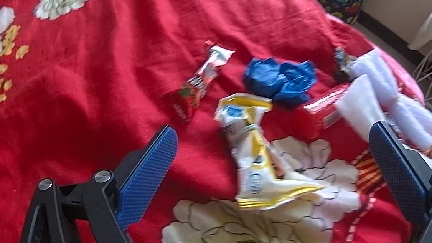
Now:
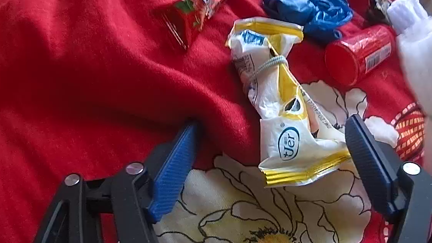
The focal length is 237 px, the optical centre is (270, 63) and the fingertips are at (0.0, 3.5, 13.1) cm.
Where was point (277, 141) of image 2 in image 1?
[246, 182]
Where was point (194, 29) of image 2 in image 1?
[193, 107]
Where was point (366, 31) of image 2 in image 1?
[330, 91]
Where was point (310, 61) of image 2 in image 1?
[281, 122]
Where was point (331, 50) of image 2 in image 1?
[296, 112]
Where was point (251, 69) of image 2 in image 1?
[234, 133]
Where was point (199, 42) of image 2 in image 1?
[197, 114]
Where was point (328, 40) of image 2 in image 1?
[296, 103]
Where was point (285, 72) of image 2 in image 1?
[256, 135]
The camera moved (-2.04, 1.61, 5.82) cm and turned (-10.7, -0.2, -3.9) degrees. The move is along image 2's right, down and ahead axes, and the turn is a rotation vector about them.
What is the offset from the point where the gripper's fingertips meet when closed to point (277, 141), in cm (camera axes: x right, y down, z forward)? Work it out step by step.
Same point in image 1: (246, 182)
Lens distortion: too large to triangulate
Depth by eye ≈ 9.0 cm
Right of the camera = (x − centre x) × depth ÷ focal length = (277 − 270) × 9.0 ÷ 237 = 0.3 cm
Down from the camera = (y − centre y) × depth ÷ focal length = (141 − 63) × 9.0 ÷ 237 = 3.0 cm
Offset = (right, down, depth) − fingertips = (0.3, 3.0, 9.0) − (0.0, 3.5, 13.1) = (0.3, -0.5, -4.1) cm
Would closing now pinch that exact spot? maybe
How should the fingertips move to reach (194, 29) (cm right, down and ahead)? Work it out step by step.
Same point in image 1: (193, 107)
Lens distortion: too large to triangulate
Depth by eye ≈ 12.5 cm
Right of the camera ≈ -4.2 cm
Down from the camera ≈ -1.9 cm
Offset = (right, down, depth) − fingertips = (-4.2, -1.9, 12.5) − (0.0, 3.5, 13.1) = (-4.2, -5.4, -0.6) cm
Would closing now pinch that exact spot? no
